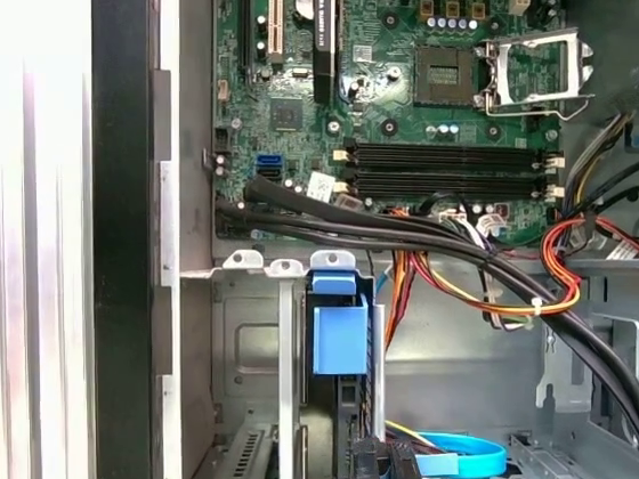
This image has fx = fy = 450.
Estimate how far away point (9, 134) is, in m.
0.312
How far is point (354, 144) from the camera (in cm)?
29.7
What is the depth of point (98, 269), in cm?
15.2
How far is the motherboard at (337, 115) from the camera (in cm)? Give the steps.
Physical size ≈ 24.4 cm
Endpoints: (214, 112), (558, 122)
Size in pixels = √((558 - 214)² + (122 - 112)²) = 344 px
Distance = focal length · physical size / size in pixels = 450 · 24.4 / 344 = 31.9 cm
